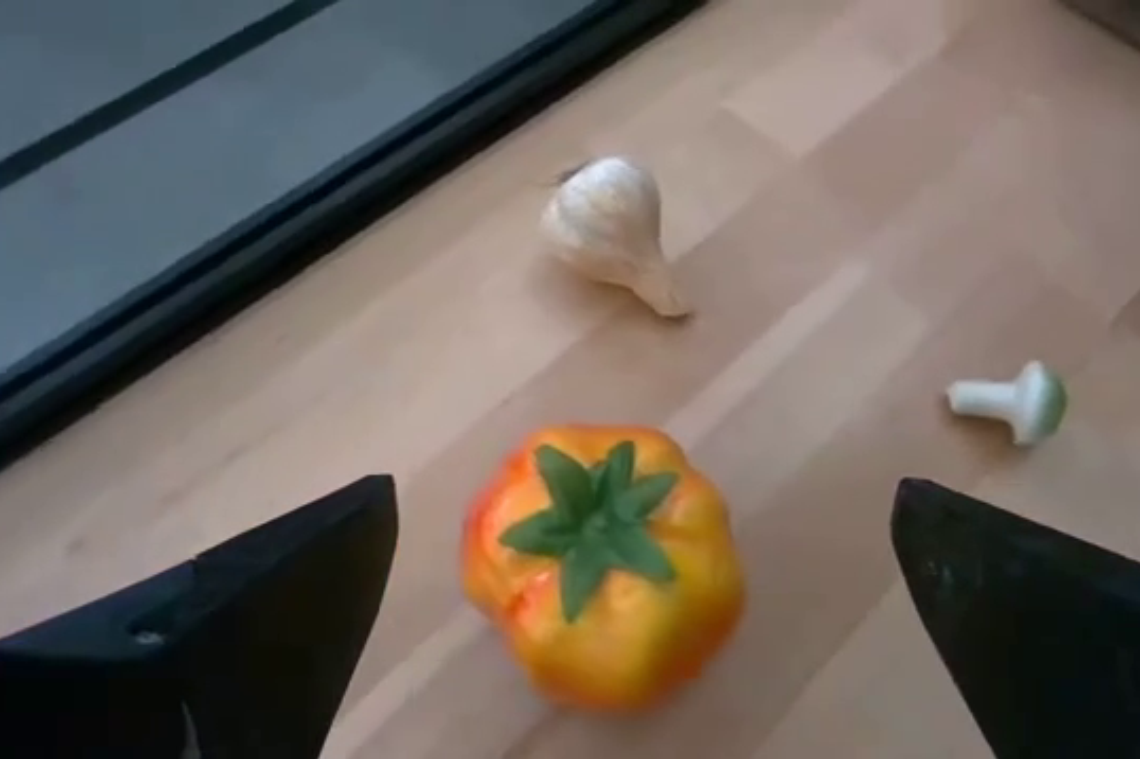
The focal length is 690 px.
> Which side of the image is free of the small mushroom seen at (1011, 397), left or right?
left
> Which side edge of the image does the garlic bulb seen at (615, 219) fail to be nearer to than the small mushroom seen at (1011, 397), right or left?
right
